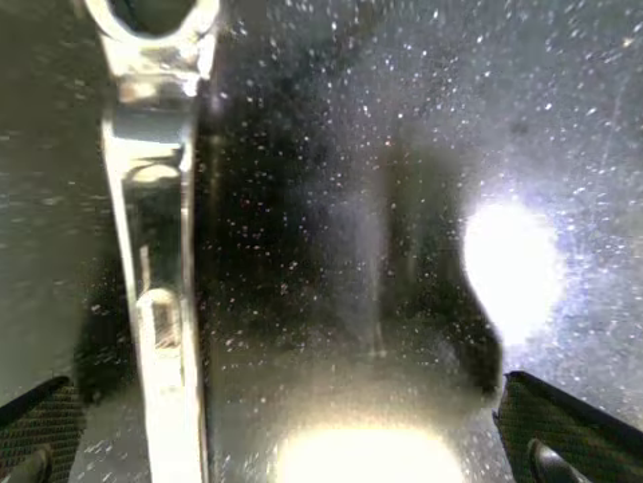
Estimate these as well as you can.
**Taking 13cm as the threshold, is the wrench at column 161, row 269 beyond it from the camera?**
no

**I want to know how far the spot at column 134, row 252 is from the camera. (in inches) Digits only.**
3.5

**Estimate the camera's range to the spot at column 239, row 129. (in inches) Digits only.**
3.4

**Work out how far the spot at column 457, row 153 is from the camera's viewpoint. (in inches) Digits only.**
3.7

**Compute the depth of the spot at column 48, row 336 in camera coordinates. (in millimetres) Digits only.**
95

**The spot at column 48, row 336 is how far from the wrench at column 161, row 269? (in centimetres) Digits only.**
3.4

